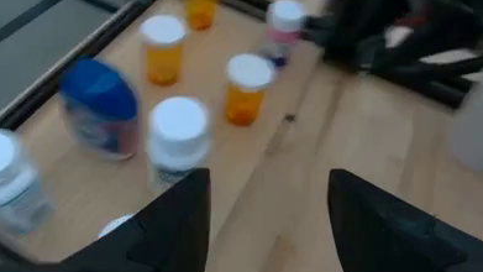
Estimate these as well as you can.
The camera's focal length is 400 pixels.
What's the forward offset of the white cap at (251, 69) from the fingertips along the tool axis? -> 28.5 cm
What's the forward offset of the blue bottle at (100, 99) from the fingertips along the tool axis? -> 20.6 cm
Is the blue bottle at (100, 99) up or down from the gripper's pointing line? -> down
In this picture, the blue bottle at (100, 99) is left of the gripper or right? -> left
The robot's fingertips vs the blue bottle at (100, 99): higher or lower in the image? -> lower
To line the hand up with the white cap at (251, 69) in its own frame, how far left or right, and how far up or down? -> right: 0.1 cm, then down: 3.0 cm
